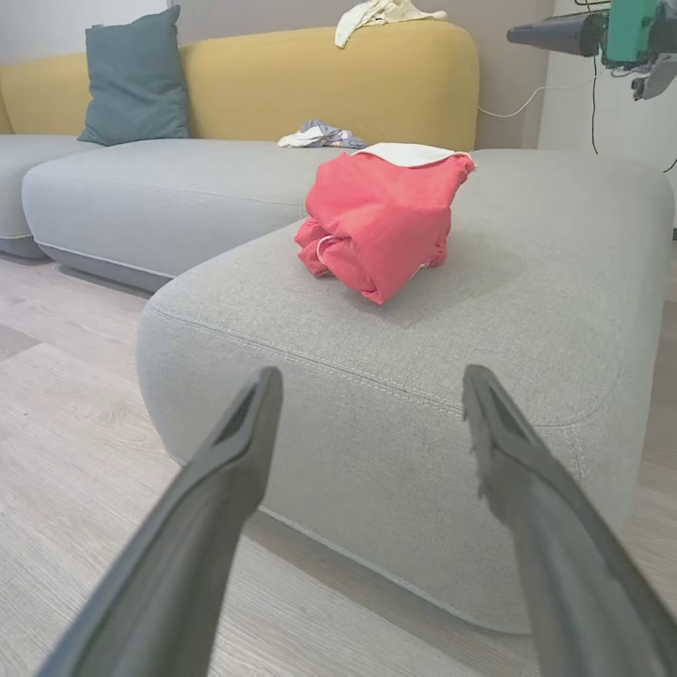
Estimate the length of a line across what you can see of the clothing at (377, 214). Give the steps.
Actual size ≈ 14.5 cm
Edges: (309, 192), (446, 236)
Apparent size = √((446 - 309)² + (236 - 192)²) = 144 px
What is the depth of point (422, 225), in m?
0.437
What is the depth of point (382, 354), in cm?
40.7
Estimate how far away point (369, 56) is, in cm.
132.6
